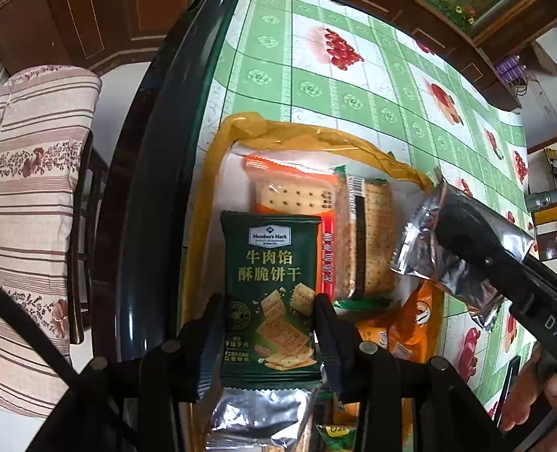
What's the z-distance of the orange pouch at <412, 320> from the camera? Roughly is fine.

14 cm

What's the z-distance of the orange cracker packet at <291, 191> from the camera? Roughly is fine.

16 cm

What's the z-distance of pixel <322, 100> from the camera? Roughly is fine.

22 cm

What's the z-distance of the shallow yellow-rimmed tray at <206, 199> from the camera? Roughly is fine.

12 cm

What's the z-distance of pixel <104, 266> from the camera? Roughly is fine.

14 cm

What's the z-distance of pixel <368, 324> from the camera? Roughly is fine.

16 cm

